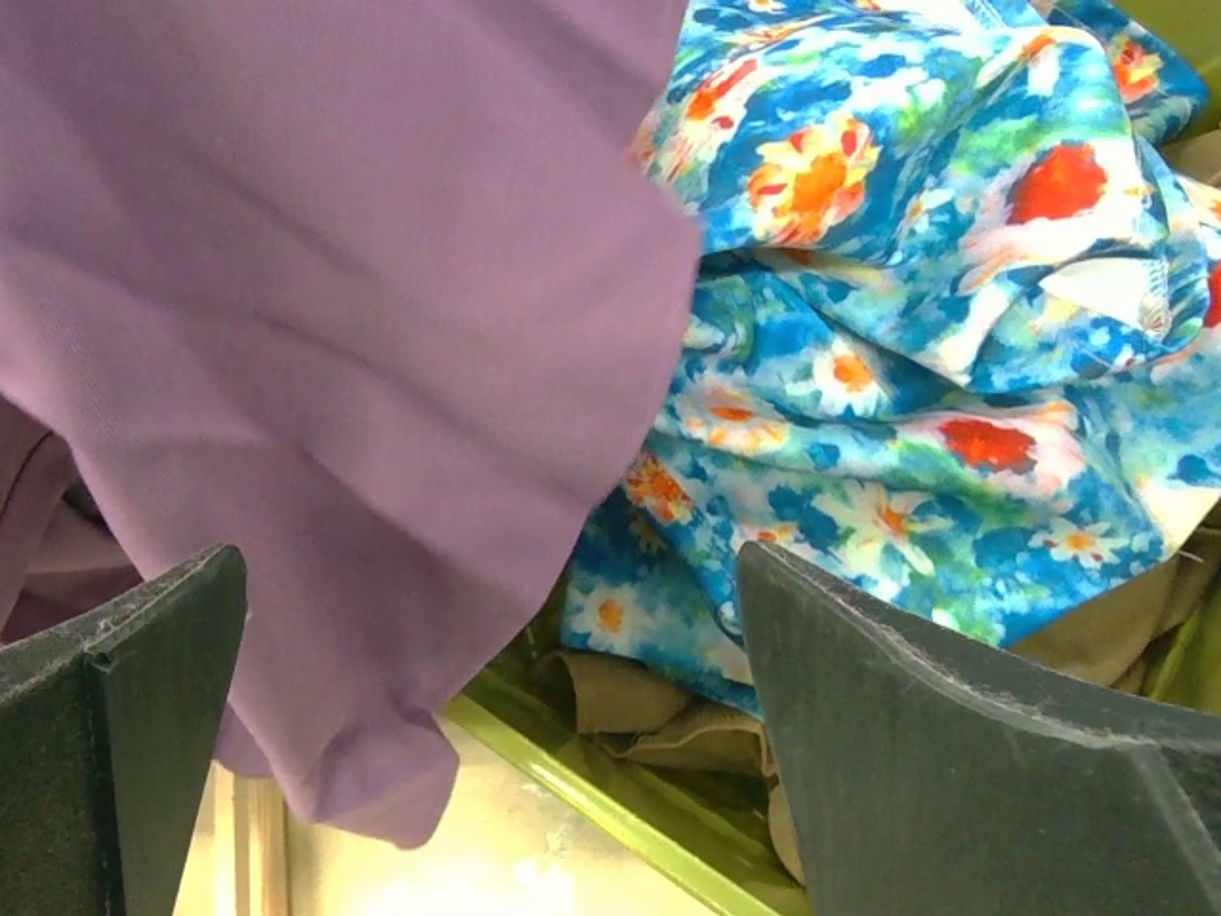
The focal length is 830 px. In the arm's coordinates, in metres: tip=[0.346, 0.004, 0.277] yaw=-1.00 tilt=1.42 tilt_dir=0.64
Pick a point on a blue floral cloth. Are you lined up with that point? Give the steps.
Blue floral cloth: pixel (972, 306)
Going straight down, the gripper lands at: (717, 745)
Offset right in the image ≈ 0.104 m
Offset up in the image ≈ 0.090 m
Image right, in the arm's axes = (cos(yaw), sin(yaw)) = (cos(-1.00), sin(-1.00)) = (0.540, -0.841)
Image up, in the arm's axes = (-sin(yaw), cos(yaw)) = (0.841, 0.540)
Move = offset right * image right + offset up * image up = 0.104 * (0.540, -0.841) + 0.090 * (0.841, 0.540) = (0.132, -0.039) m
Target = tip + move = (0.346, 0.004) + (0.132, -0.039) = (0.478, -0.035) m
Distance to move = sqrt(0.132^2 + (-0.039)^2) = 0.138 m
Lined up (within 0.02 m)? 0.138 >= 0.02, so no
